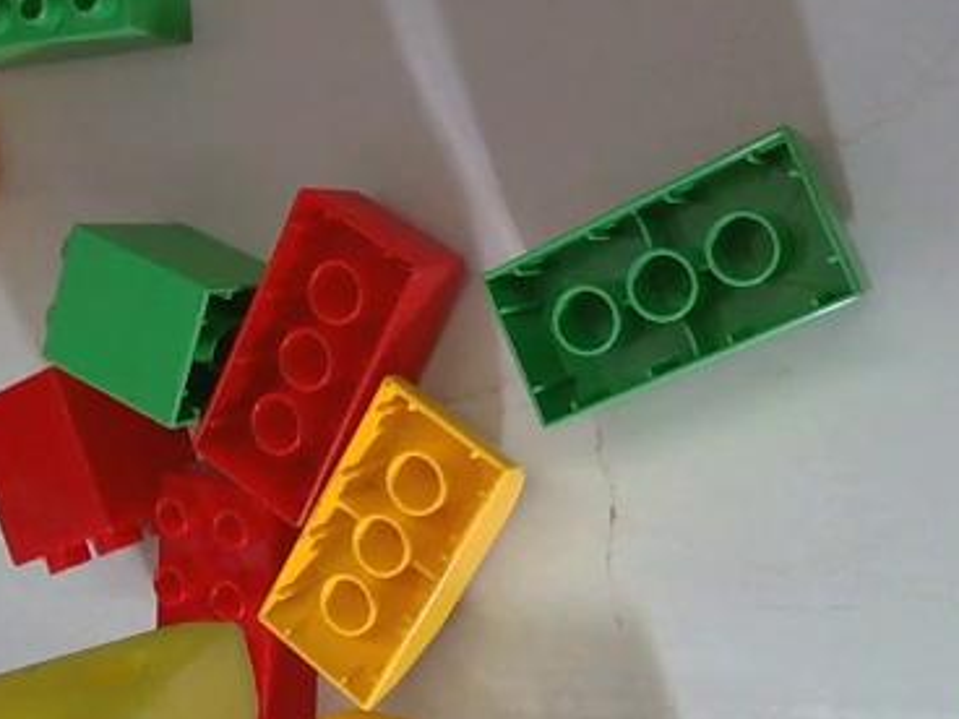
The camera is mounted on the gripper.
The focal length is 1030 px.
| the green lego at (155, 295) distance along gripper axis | 11.9 centimetres |
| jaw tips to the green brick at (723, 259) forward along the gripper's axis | 9.7 centimetres |
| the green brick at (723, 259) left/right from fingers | right 1.8 centimetres |
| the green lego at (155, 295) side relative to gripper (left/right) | left |
